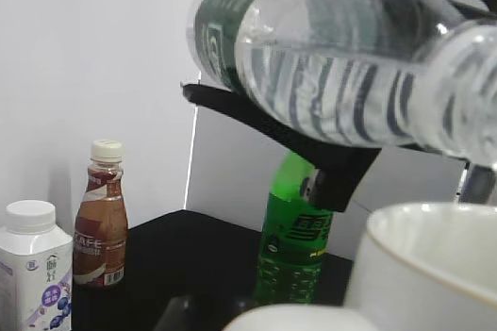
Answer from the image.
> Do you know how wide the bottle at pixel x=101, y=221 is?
51mm
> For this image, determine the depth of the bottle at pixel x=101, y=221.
505mm
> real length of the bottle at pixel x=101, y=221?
162mm
